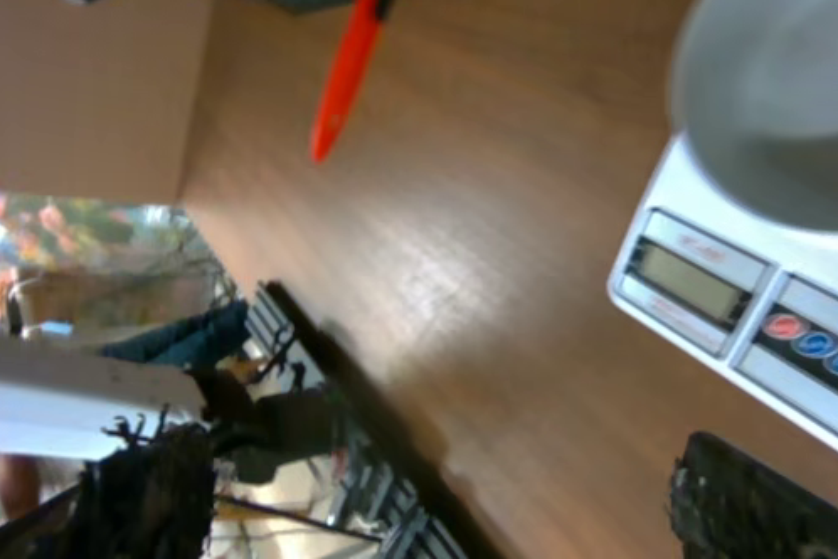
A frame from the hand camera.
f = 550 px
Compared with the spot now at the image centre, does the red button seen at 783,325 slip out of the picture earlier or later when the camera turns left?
earlier

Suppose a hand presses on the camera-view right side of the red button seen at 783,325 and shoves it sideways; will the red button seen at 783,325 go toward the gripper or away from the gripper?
toward the gripper

